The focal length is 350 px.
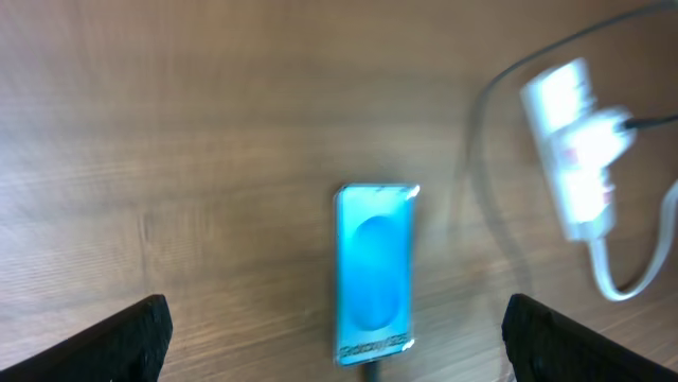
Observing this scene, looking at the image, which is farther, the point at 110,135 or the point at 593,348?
the point at 110,135

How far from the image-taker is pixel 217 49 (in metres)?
0.231

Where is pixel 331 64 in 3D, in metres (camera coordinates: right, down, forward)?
(-0.007, -0.100, 0.269)

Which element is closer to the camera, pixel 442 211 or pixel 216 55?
pixel 216 55

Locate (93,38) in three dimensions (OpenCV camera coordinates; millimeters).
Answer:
(-145, -90, 200)

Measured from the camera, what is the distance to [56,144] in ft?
0.638

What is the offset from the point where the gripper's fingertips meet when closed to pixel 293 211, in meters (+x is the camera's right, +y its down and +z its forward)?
(-0.033, -0.019, 0.164)

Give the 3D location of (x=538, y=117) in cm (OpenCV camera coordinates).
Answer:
(22.2, -8.3, 38.0)

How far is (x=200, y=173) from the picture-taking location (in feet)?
0.753

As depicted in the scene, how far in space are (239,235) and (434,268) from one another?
18.4cm

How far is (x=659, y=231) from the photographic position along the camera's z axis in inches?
20.71

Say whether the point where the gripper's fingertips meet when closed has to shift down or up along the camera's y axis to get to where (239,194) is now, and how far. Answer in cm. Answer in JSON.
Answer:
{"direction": "up", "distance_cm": 3.2}

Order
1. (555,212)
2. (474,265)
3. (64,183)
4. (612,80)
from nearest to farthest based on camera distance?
(64,183) < (474,265) < (555,212) < (612,80)

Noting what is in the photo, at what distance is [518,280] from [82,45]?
1.424 feet

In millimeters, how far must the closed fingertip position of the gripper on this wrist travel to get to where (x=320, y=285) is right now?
181

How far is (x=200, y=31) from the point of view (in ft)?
0.742

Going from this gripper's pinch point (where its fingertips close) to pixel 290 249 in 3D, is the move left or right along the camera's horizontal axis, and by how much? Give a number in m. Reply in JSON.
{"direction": "left", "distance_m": 0.036}

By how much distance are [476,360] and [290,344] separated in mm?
210

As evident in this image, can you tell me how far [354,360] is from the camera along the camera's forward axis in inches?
10.99

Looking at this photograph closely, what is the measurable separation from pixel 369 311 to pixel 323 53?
0.689 ft

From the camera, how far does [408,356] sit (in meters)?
0.314

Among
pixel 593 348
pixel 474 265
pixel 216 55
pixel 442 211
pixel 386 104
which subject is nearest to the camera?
pixel 593 348

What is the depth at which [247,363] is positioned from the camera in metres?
0.248

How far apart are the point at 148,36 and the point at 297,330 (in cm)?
22.7

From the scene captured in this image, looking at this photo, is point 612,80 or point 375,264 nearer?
point 375,264

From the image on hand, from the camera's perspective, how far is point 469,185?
1.116 feet

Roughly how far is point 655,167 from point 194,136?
641mm
